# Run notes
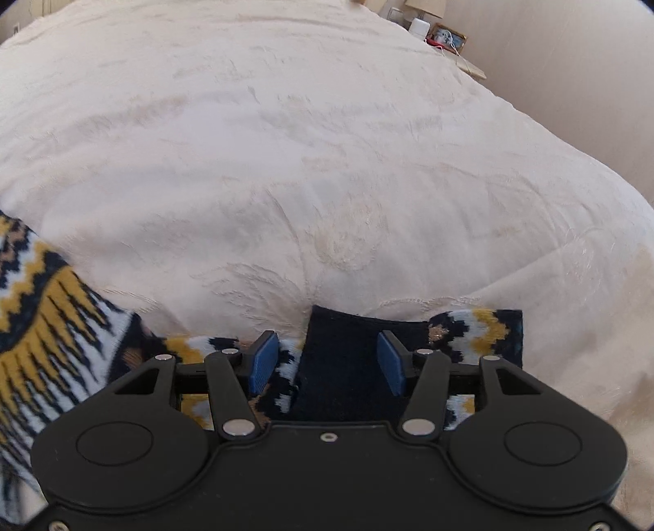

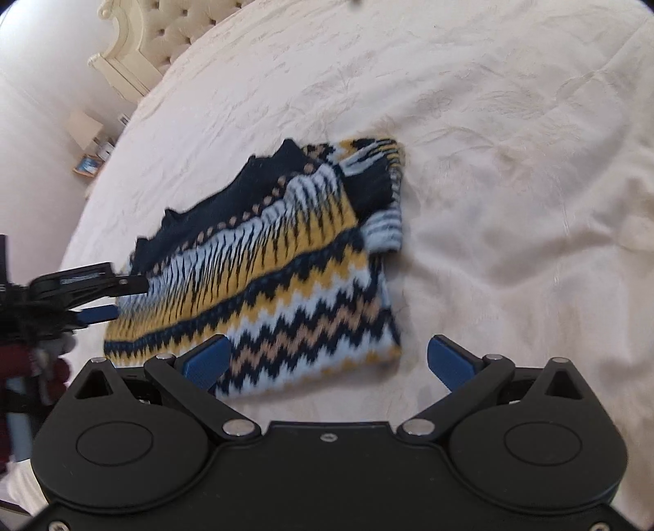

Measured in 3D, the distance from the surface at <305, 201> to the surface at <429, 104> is seventeen centimetres.
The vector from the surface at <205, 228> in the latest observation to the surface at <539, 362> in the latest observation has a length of thirty-six centimetres.
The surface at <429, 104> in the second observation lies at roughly twenty-seven centimetres from the camera.
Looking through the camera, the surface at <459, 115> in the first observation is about thirty-five centimetres away.
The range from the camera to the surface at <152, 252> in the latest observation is thirty-nine centimetres.
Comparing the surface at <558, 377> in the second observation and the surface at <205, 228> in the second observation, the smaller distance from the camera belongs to the surface at <558, 377> in the second observation.
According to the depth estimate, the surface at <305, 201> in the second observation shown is twenty-seven centimetres from the camera.
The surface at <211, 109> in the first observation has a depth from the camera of twenty-four centimetres.
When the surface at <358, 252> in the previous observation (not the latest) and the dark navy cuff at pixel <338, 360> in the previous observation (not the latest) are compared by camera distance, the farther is the surface at <358, 252> in the previous observation (not the latest).
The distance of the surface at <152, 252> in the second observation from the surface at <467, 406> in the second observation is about forty-four centimetres.
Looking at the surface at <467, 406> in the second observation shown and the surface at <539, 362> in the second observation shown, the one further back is the surface at <539, 362> in the second observation shown.
